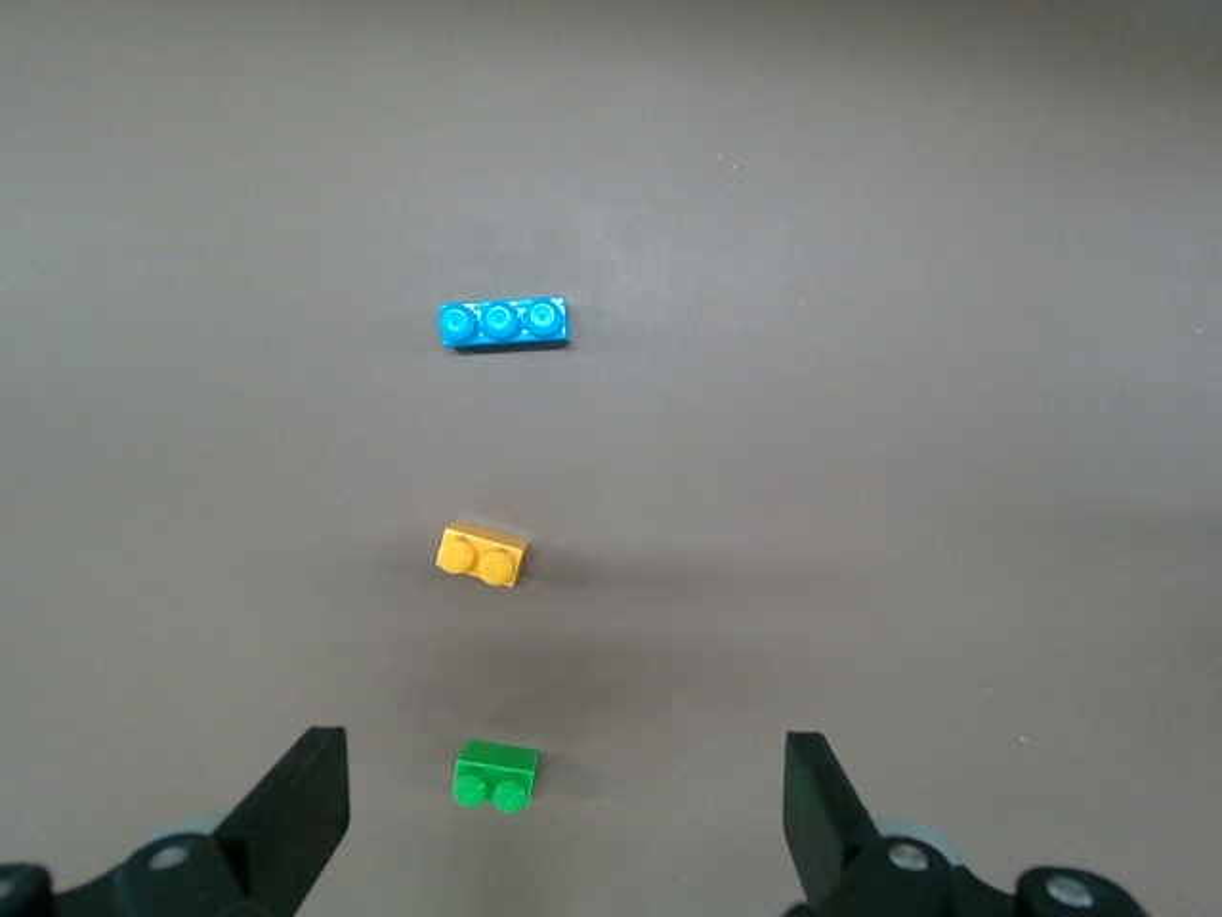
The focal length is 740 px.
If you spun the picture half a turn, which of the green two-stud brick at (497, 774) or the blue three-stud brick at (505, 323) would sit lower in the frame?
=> the blue three-stud brick
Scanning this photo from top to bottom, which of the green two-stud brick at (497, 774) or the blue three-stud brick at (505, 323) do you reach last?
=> the green two-stud brick
